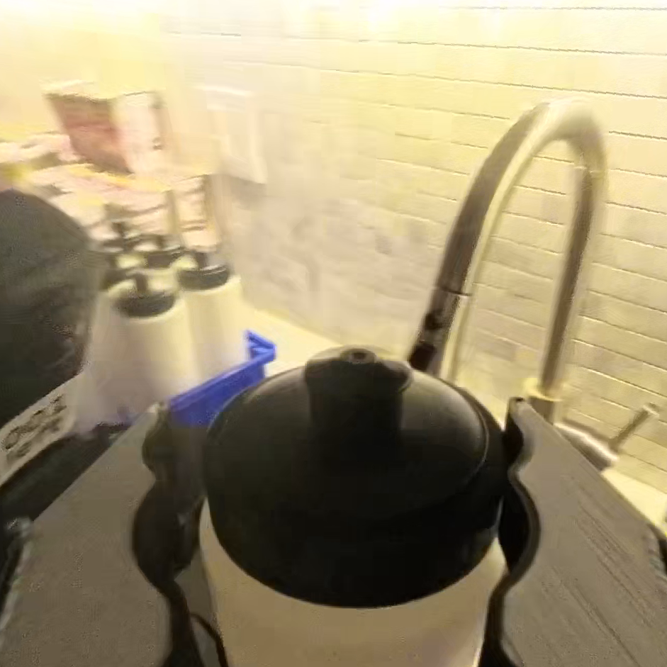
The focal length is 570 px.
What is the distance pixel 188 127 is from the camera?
0.991m

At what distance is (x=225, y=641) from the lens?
4.86 inches

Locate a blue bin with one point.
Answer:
(227, 383)

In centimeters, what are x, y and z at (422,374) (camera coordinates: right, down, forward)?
(2.0, 1.1, 12.8)

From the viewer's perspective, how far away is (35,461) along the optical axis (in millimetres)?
176

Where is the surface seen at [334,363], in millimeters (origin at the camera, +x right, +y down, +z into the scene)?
(0, 7, 109)

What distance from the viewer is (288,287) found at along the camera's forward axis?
37.94 inches

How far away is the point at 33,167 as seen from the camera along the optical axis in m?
1.171

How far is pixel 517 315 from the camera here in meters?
0.665

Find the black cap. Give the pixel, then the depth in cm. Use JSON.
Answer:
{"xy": [349, 485], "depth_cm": 10.0}

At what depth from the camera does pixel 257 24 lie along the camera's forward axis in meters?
0.803

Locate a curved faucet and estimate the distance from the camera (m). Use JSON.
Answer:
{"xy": [582, 247], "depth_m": 0.503}

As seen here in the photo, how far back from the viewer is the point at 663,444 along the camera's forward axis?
0.583 metres
